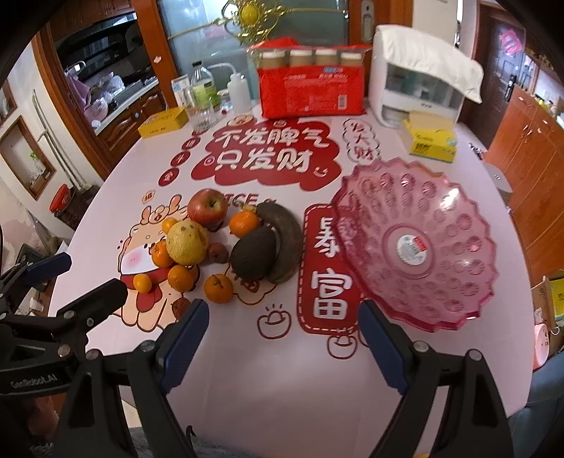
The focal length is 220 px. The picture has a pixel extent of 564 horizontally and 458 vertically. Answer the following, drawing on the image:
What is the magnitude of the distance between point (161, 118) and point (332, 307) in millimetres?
746

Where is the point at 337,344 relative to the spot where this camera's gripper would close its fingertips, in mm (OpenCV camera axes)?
(68, 90, 112)

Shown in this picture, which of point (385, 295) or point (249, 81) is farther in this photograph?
point (249, 81)

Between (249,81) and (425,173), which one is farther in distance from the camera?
(249,81)

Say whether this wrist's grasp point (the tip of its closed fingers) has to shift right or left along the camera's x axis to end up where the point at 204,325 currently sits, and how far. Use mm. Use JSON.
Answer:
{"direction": "left", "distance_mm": 45}

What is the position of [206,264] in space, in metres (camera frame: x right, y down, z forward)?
(-0.117, 0.033, 0.315)

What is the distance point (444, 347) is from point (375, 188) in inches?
10.47

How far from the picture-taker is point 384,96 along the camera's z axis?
1.283ft

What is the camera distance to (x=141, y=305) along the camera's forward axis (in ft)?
0.935

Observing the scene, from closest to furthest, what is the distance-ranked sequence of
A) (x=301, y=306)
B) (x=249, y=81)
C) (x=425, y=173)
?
1. (x=301, y=306)
2. (x=425, y=173)
3. (x=249, y=81)

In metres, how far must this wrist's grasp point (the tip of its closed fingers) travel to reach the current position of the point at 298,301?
0.153

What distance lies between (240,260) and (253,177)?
7.93 inches

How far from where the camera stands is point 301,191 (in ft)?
1.216

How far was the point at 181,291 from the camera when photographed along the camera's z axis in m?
0.276

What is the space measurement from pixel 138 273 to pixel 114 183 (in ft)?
1.264

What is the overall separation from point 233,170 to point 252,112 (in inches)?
10.99

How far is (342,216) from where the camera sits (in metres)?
0.262

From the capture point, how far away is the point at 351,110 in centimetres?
49.0

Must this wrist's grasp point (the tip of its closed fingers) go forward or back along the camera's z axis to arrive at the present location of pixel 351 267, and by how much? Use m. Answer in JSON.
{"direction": "forward", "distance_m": 0.093}

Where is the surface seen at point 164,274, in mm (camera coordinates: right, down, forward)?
(-192, 52, 311)

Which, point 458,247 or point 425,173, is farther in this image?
point 425,173

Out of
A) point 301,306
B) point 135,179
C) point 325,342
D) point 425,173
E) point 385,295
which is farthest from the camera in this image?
point 135,179

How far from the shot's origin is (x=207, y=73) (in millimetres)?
486

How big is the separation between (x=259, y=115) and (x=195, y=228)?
439 millimetres

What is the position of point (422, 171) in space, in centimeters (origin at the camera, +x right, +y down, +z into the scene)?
(23.7, -12.1, 29.6)

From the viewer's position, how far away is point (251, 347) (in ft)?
0.816

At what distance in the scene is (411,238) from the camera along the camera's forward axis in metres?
0.299
